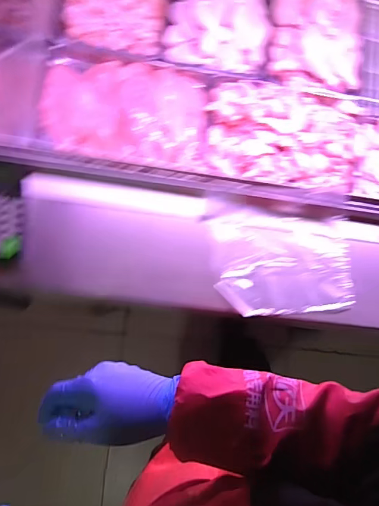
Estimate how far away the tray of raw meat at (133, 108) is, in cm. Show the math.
Edges: (40, 100), (206, 122)
Real span ≈ 37.9 cm
Apparent span = √((206 - 40)² + (122 - 100)²) = 167 px
Focal length ≈ 400 px
Depth = focal length · real span / apparent span = 400 · 37.9 / 167 = 90.8 cm
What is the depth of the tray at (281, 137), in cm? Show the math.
Edges: (208, 122), (355, 147)
Real span ≈ 34.6 cm
Apparent span = √((355 - 208)² + (147 - 122)²) = 149 px
Depth = focal length · real span / apparent span = 400 · 34.6 / 149 = 92.9 cm
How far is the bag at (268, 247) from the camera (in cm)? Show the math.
Edges: (210, 253), (349, 253)
Real span ≈ 23.2 cm
Apparent span = 349 - 210 = 139 px
Depth = focal length · real span / apparent span = 400 · 23.2 / 139 = 66.8 cm
